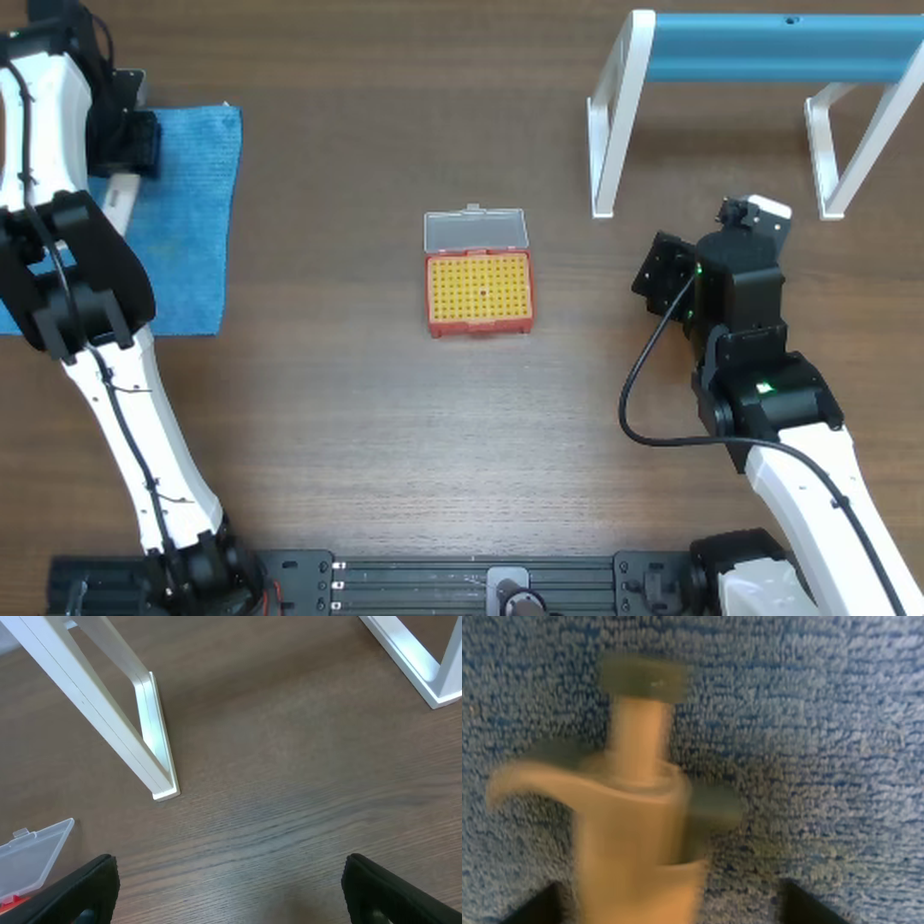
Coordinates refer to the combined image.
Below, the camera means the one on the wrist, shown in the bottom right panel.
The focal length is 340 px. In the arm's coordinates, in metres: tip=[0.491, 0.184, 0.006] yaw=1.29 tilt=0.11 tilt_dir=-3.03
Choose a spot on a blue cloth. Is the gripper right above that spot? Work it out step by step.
Blue cloth: pixel (880, 743)
Spot straight below the gripper: (666, 881)
Offset right in the image: about 0.052 m
Offset up in the image: about 0.045 m
Image right, in the arm's axes = (cos(yaw), sin(yaw)) = (cos(1.29), sin(1.29)) = (0.277, 0.961)
Image up, in the arm's axes = (-sin(yaw), cos(yaw)) = (-0.961, 0.277)
Move = offset right * image right + offset up * image up = 0.052 * (0.277, 0.961) + 0.045 * (-0.961, 0.277) = (-0.029, 0.062) m
New position = tip + move = (0.491, 0.184) + (-0.029, 0.062) = (0.462, 0.246) m
Distance to move = sqrt((-0.029)^2 + 0.062^2) = 0.068 m
Lined up (within 0.02 m)? 0.068 >= 0.02, so no
